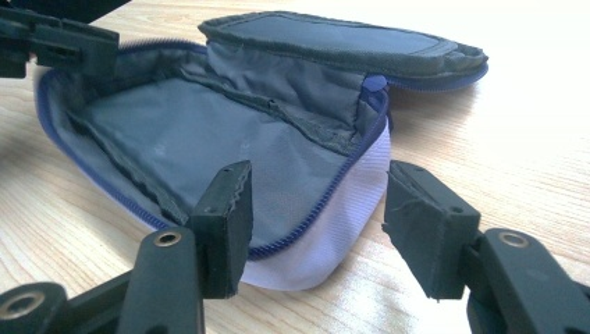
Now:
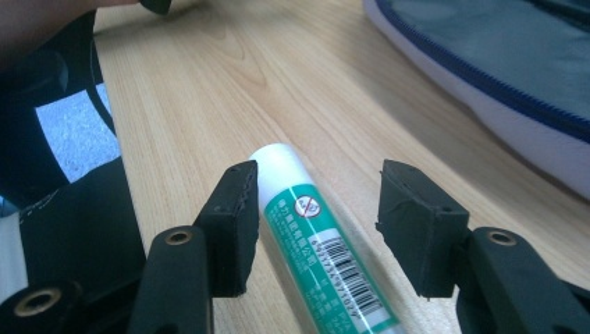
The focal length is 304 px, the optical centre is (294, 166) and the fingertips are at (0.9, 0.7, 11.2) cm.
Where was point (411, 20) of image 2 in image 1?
[110, 128]
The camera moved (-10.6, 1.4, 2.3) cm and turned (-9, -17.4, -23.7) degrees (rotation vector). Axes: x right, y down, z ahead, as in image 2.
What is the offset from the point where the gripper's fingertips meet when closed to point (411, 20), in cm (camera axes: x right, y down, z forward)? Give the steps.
Match in image 1: (110, 128)
Lens distortion: small
Corrected for the turn = (110, 128) rotated by (9, 17.4, 23.7) degrees = (249, 37)
Disparity in x = 249 - 411 = -162 px
Pixels from centre = 249 - 294 = -45 px
Depth = (focal length * move right - pixels from centre * move ahead) / disparity = (304 * (-10.6) - (-45) * 2.3) / (-162) = (-3222.4 - (-103.5)) / (-162) = -3118.9 / (-162) = 19.3 cm
Right of the camera = (x - centre x) * depth / focal length = (411 - 294) * 19.3 / 304 = 7.4 cm
Down from the camera = (y - centre y) * depth / focal length = (20 - 166) * 19.3 / 304 = -9.3 cm
From the fingertips = (right, down, depth) - fingertips = (7.4, -9.3, 19.3) - (0.9, 0.7, 11.2) = (6.5, -10.0, 8.1) cm
Between the fingers? no
